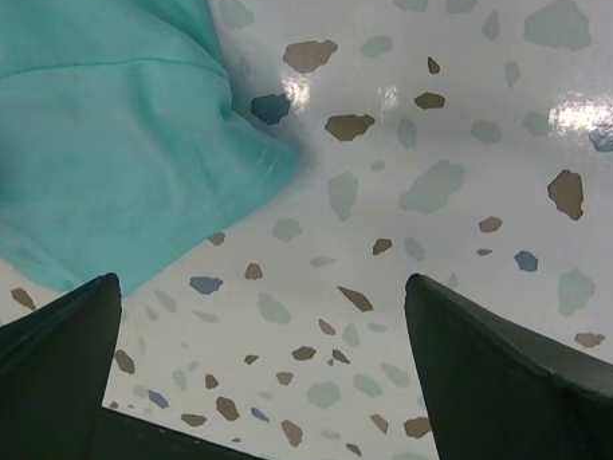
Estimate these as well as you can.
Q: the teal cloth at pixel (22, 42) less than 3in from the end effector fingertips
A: no
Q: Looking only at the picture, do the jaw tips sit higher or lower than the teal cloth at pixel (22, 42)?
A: lower
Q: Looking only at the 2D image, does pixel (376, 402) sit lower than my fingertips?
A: yes
